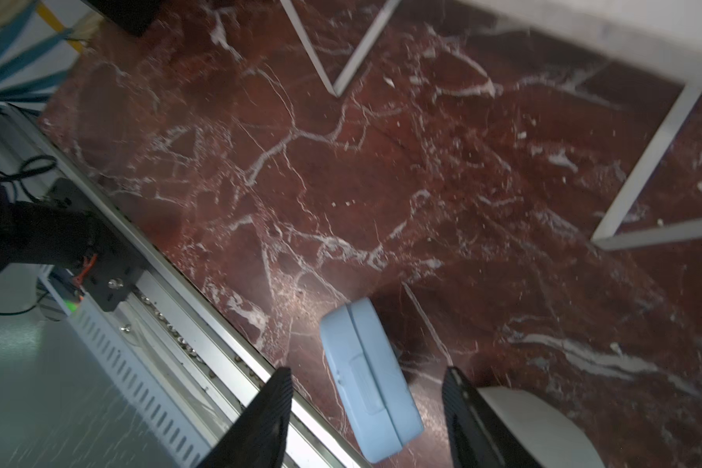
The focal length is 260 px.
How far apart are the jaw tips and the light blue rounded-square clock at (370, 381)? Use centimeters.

6.7cm

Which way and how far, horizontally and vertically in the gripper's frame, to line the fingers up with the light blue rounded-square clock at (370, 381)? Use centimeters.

0.2cm to the right, then 5.5cm down

